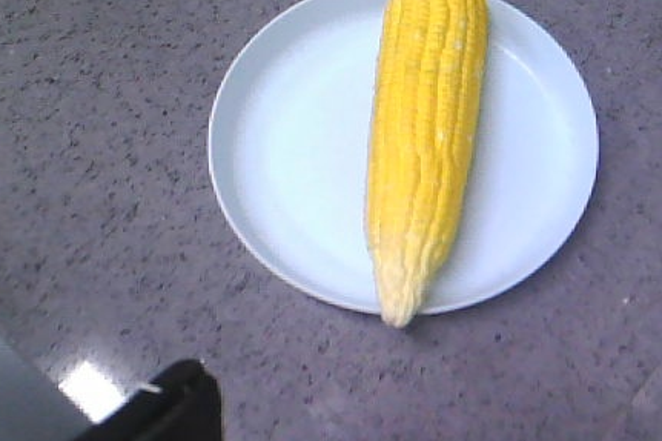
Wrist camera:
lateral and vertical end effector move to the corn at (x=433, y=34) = Left 0.7 cm, up 2.1 cm
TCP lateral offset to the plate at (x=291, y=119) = Left 7.8 cm
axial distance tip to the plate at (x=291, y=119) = 27.1 cm
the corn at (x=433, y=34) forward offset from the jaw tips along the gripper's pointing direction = 25.4 cm
